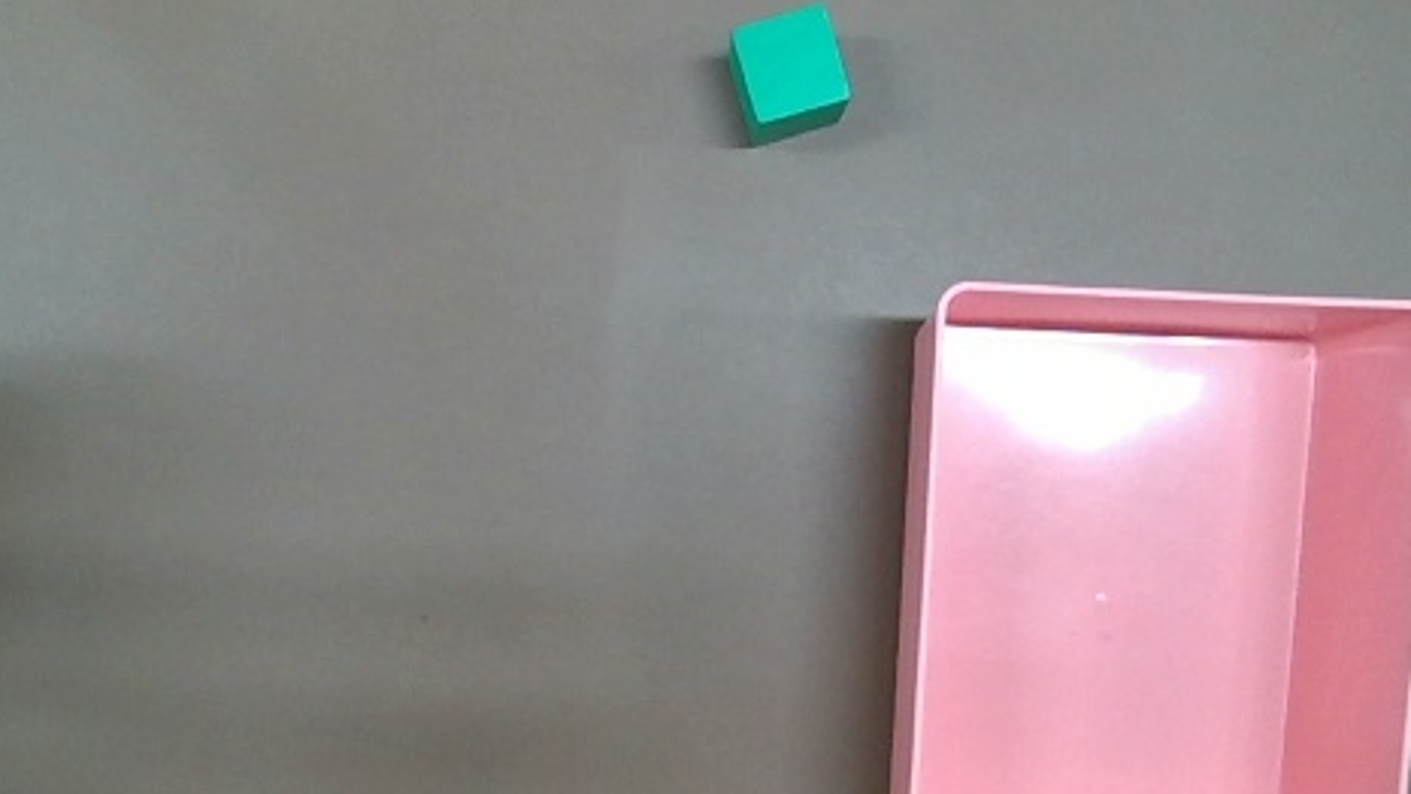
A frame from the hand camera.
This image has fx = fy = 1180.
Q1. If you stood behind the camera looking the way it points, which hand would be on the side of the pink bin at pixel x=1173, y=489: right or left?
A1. Right.

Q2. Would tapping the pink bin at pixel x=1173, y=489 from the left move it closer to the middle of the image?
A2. No.

